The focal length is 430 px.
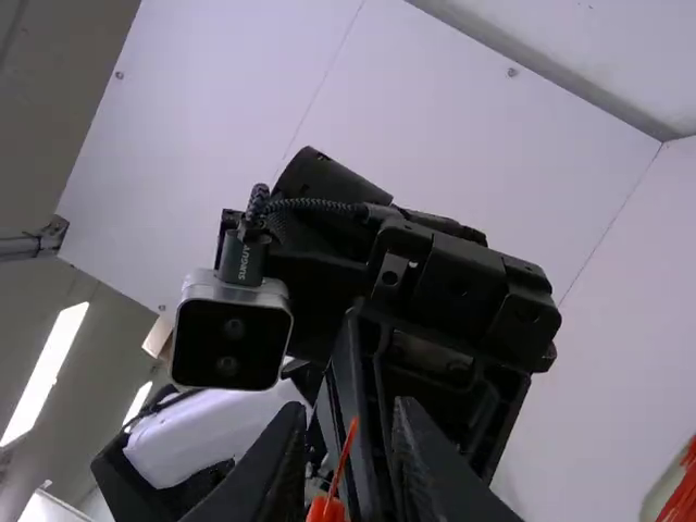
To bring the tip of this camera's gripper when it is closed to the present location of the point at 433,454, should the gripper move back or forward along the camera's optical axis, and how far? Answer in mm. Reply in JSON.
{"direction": "back", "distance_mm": 28}

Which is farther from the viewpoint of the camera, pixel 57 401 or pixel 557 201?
pixel 57 401

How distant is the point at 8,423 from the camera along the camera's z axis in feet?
9.341

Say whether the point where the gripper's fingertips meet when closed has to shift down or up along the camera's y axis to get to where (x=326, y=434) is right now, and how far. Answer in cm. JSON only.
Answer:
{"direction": "down", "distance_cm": 2.4}

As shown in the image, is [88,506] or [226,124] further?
[88,506]

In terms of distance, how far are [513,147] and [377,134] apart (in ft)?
0.830

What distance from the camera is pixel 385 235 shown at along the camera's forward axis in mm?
151

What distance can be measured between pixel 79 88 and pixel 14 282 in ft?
4.230

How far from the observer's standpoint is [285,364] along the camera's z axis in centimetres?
27.5

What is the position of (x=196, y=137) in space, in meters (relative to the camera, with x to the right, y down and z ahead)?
(-0.299, -0.251, 0.831)

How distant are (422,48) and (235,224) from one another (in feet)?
2.441

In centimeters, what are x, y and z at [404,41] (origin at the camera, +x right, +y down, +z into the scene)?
(10.1, -41.4, 78.2)

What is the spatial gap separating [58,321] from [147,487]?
3.046 m

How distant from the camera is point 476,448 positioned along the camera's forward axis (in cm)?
12.3

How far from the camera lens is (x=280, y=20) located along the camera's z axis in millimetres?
791

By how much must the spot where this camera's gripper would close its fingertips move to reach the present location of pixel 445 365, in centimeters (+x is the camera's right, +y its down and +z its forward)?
(3.1, -0.1, 4.8)

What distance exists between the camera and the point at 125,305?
11.166ft

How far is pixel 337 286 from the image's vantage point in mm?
174

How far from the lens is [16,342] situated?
2567 millimetres

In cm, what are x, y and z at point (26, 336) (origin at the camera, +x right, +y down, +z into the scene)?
(-201.1, 43.9, 262.8)

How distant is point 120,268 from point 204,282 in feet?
2.759

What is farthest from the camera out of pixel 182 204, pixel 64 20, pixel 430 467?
pixel 64 20

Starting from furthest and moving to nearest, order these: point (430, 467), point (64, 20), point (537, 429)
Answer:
point (64, 20) > point (537, 429) > point (430, 467)

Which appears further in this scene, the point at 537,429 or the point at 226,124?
the point at 226,124

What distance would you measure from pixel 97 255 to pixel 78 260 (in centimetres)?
4.4

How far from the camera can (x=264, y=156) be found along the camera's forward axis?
0.826 m

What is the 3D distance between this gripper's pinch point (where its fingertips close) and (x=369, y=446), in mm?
24
